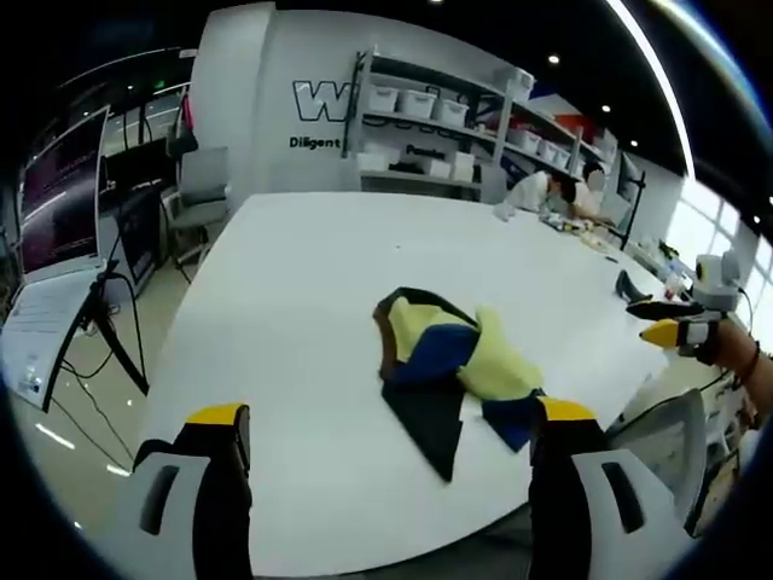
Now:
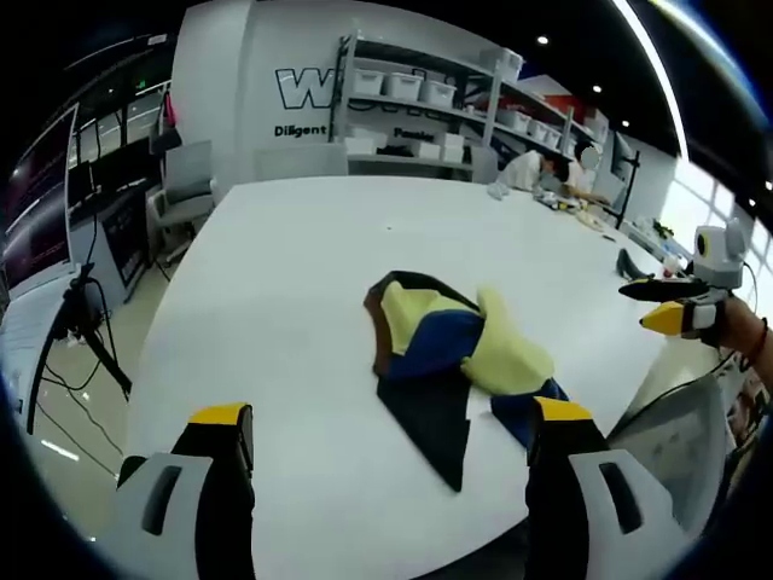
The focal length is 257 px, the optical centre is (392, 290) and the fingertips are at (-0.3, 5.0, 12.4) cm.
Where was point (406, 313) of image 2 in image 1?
[410, 326]
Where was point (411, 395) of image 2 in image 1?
[412, 398]
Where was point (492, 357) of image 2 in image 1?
[485, 366]
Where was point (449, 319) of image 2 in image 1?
[448, 332]
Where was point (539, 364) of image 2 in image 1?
[528, 375]
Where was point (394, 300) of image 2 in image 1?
[400, 313]
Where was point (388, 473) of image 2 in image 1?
[387, 464]
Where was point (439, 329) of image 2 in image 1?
[438, 340]
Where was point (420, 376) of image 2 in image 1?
[420, 381]
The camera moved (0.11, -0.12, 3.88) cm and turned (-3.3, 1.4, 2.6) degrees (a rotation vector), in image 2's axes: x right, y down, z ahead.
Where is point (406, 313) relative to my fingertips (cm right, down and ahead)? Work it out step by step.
In image 1: (410, 326)
Lens distortion: small
With the camera's turn undone = (410, 326) rotated by (3.3, -1.4, -2.6) degrees = (405, 310)
Parallax in y = 310 − 313 = -3 px, too small to triangulate
Estimated depth ≈ 32.3 cm
Right of the camera = (x − centre x) × depth ÷ focal length = (406 − 392) × 32.3 ÷ 257 = 1.8 cm
Down from the camera = (y − centre y) × depth ÷ focal length = (313 − 290) × 32.3 ÷ 257 = 2.9 cm
Offset = (right, down, depth) − fingertips = (1.8, 2.9, 32.3) − (-0.3, 5.0, 12.4) = (2.1, -2.1, 19.9) cm
Between the fingers? no
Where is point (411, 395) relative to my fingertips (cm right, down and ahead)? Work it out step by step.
In image 1: (412, 398)
Lens distortion: small
With the camera's turn undone = (412, 398) rotated by (3.3, -1.4, -2.6) degrees = (410, 380)
Parallax in y = 380 − 395 = -15 px
Pixels from centre = 380 − 290 = 90 px
Depth = (focal length × move down − pixels from centre × move ahead) ÷ parallax = (257 × (-0.12) − 90 × 3.88) ÷ (-15) = (-30.84 − 349.2) ÷ (-15) = -380.04 ÷ (-15) = 25.3 cm
Right of the camera ≈ 2.0 cm
Down from the camera ≈ 11.0 cm
Offset = (right, down, depth) − fingertips = (2.0, 11.0, 25.3) − (-0.3, 5.0, 12.4) = (2.3, 6.0, 12.9) cm
Between the fingers? no
